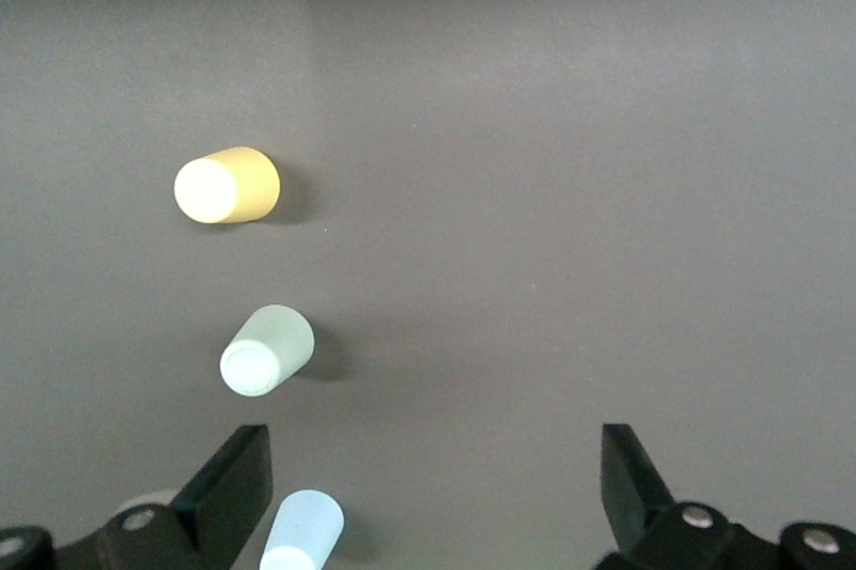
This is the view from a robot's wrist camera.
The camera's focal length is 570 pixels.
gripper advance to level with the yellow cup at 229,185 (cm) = 34.3
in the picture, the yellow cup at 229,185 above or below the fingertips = above
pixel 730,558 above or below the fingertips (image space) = below
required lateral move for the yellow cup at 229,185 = left
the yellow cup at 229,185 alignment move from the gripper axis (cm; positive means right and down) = [-19.0, -7.3]
